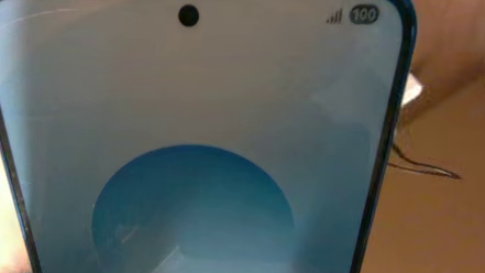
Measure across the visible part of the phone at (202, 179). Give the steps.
Real size ≈ 7.5 cm
Edges: (10, 179), (381, 179)
Apparent size = 381 - 10 = 371 px
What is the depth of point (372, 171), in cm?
7.1
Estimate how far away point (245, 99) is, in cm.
6.6
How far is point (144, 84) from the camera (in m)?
0.065
